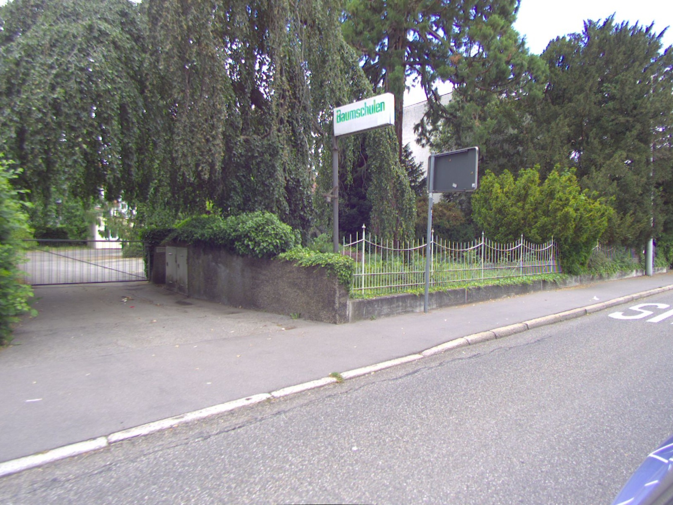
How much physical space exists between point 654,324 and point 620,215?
36.0ft

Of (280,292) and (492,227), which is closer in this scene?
(280,292)

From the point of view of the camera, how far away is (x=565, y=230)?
1390 centimetres

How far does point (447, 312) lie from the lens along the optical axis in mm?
8680

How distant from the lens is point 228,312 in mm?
8164

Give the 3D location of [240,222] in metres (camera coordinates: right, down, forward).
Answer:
(-1.95, -0.58, 8.44)

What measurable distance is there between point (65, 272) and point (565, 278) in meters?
17.5

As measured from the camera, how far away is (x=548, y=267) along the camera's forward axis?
46.9 ft

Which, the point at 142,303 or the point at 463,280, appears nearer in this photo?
the point at 142,303

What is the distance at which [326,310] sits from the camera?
748 centimetres

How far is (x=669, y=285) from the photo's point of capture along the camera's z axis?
617 inches

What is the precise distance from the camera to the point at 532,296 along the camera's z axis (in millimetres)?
11280

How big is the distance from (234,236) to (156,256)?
504 cm

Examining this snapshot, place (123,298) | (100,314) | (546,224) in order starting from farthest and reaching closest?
(546,224) > (123,298) > (100,314)

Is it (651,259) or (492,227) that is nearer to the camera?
(492,227)

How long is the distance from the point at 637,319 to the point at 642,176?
12298 millimetres

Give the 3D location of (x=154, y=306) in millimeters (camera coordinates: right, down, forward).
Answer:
(-3679, 1044, 8354)

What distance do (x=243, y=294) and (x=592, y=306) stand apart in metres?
8.29

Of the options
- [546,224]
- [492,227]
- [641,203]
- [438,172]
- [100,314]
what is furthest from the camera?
[641,203]

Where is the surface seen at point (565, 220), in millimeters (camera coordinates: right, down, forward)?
(7565, -1026, 13990)

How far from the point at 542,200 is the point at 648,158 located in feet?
32.7

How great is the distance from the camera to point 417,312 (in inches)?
336

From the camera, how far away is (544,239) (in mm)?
14449
